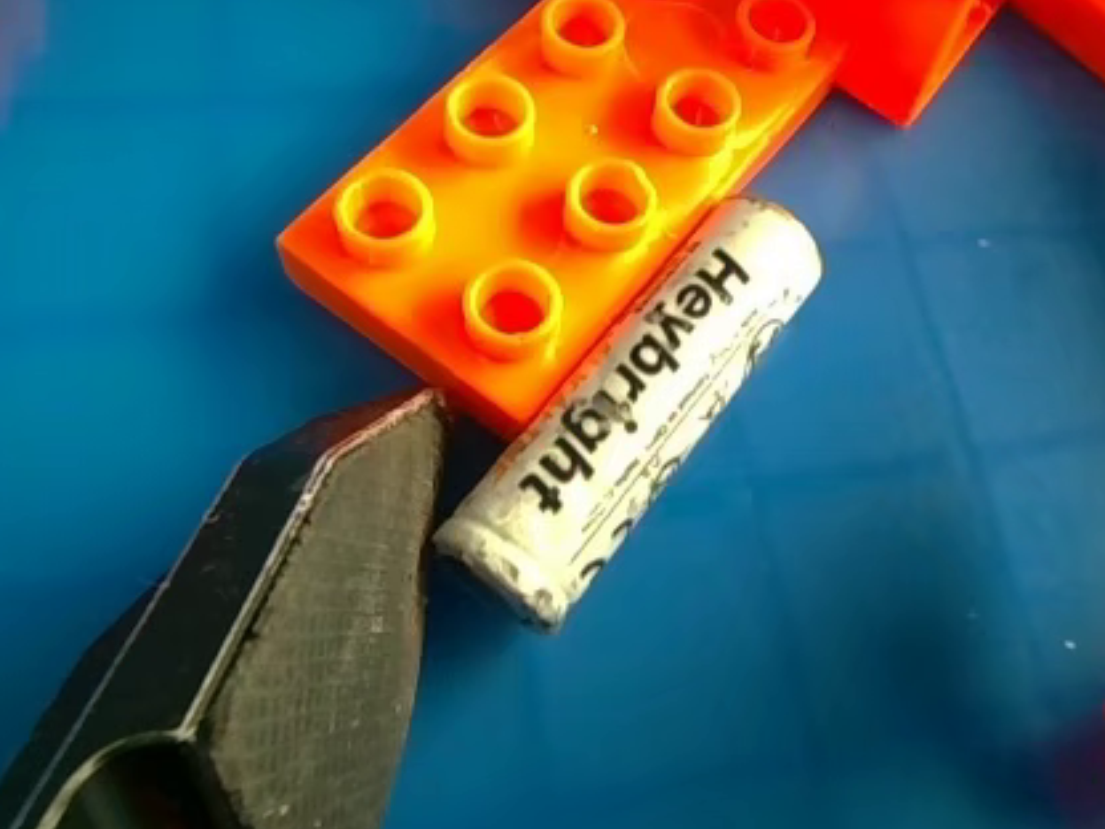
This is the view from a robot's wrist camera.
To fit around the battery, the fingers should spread 0.013 m.
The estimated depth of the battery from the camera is 0.091 m.
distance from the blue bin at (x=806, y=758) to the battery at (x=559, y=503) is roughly 0.036 m
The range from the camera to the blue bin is 0.101 m.
